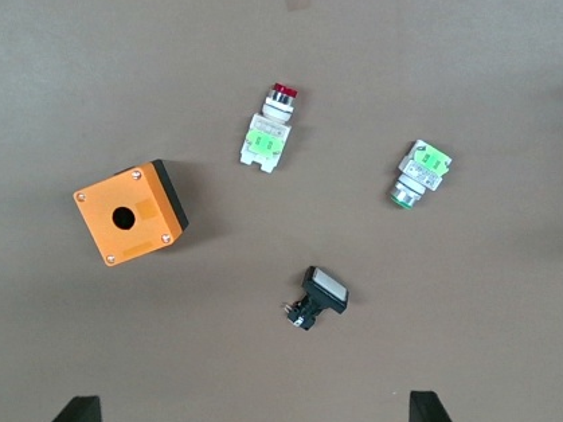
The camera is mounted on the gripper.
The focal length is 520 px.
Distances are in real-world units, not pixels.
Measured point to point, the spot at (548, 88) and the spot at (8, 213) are 56.2 cm apart.
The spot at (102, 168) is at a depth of 53.6 cm.
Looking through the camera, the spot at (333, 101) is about 50.7 cm away.
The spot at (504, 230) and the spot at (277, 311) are 25.1 cm apart.
